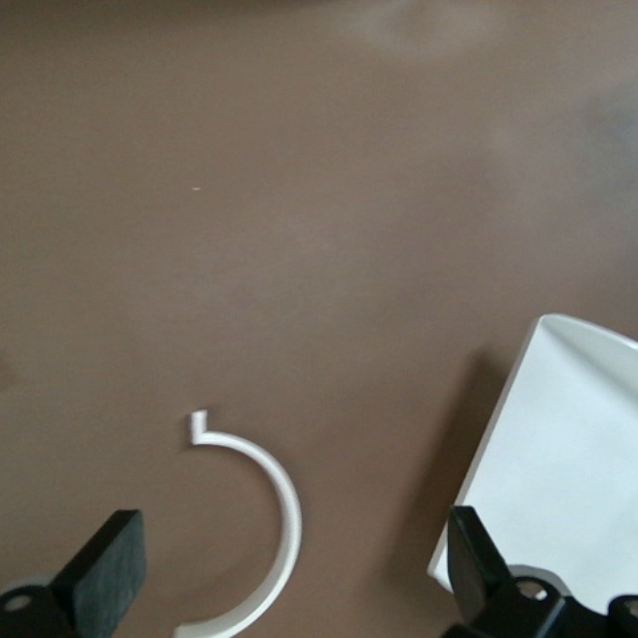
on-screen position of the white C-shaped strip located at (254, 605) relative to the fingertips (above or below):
Below
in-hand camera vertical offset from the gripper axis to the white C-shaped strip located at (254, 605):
Down by 189 mm
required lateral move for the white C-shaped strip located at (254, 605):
Left
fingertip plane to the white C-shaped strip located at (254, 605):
238 mm
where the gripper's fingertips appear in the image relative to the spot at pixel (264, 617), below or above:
Above
